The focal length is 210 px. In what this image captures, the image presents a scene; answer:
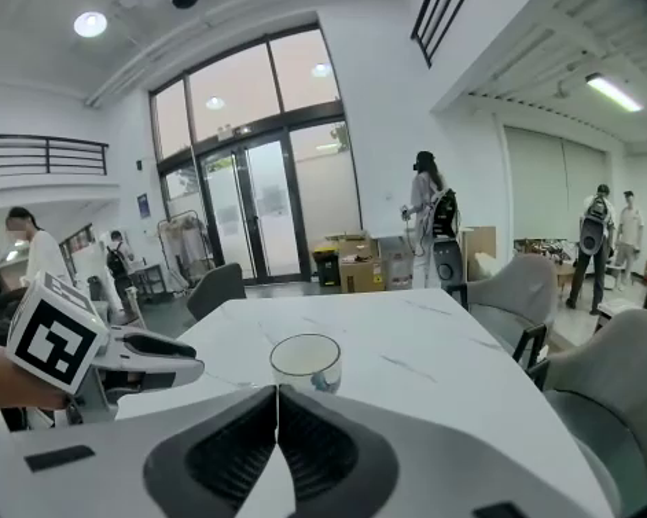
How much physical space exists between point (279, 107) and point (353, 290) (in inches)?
112.50

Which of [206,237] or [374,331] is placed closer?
[374,331]

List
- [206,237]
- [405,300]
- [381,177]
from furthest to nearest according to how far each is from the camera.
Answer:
[206,237]
[381,177]
[405,300]

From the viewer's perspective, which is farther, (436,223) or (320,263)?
(320,263)

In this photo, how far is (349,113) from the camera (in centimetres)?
262.7

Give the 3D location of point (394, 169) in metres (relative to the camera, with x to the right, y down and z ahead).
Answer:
(0.977, -1.198, 2.746)

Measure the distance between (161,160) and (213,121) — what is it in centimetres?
121.8

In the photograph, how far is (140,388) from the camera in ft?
0.41

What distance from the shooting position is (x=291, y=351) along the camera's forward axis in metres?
0.23

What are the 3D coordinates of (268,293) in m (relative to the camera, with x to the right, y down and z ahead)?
(-0.827, 0.519, 3.042)

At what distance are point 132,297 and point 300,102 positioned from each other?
11.120 feet

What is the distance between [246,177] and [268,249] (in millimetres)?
1204

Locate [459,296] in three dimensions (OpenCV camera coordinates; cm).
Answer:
(71.2, 17.3, 101.3)

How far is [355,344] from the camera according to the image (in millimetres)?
377

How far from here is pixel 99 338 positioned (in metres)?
0.10

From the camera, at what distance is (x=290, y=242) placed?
3.27m

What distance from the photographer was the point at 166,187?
3089 mm

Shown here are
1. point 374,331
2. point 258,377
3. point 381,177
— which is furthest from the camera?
point 381,177

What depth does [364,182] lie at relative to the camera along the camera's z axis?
2.83 m

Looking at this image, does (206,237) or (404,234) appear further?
(206,237)

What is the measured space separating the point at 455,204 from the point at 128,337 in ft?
7.15

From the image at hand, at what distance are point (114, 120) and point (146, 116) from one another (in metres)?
0.87

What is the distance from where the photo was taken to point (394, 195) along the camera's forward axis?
2.82 metres
